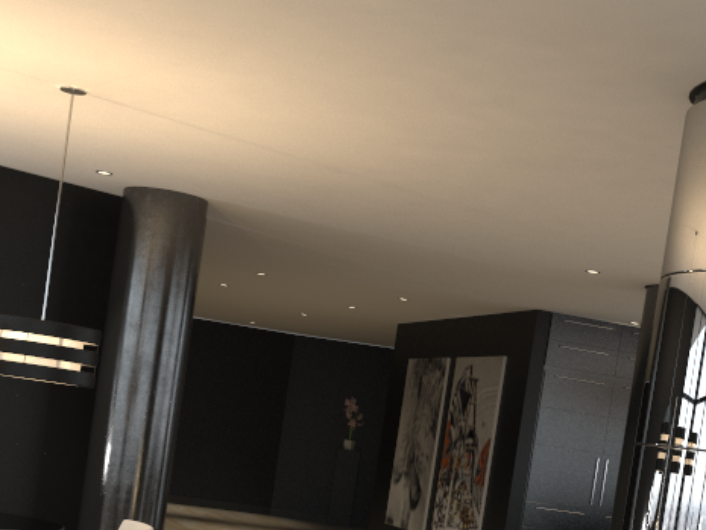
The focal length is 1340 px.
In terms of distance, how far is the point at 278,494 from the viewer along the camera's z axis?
19788 mm

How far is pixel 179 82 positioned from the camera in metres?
5.84

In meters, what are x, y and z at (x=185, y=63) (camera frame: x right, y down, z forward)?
(-0.66, -0.79, 5.50)

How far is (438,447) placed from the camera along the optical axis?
45.7ft

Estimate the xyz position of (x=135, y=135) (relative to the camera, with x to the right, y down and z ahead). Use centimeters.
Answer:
(-112, -65, 708)

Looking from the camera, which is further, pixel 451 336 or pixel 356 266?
pixel 451 336

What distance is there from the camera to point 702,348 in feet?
14.7

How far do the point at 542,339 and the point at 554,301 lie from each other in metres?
0.81

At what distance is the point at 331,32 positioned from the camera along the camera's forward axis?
4.83 m

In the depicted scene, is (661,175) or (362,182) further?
(362,182)

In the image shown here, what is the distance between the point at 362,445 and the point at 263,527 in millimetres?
3042

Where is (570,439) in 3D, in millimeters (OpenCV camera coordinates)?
(1994, 1594, 12276)

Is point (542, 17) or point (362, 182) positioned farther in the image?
point (362, 182)

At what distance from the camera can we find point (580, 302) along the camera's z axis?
1141 cm

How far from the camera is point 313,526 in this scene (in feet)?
61.7

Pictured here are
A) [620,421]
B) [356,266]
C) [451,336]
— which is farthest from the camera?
[451,336]

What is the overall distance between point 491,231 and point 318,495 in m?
12.0

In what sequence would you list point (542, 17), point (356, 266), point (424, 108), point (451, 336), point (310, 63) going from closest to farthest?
point (542, 17) < point (310, 63) < point (424, 108) < point (356, 266) < point (451, 336)

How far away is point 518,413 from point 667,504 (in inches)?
308

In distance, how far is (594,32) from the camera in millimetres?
4441

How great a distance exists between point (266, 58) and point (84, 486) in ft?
13.7

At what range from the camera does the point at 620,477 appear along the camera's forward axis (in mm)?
9643

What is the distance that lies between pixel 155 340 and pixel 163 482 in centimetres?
91
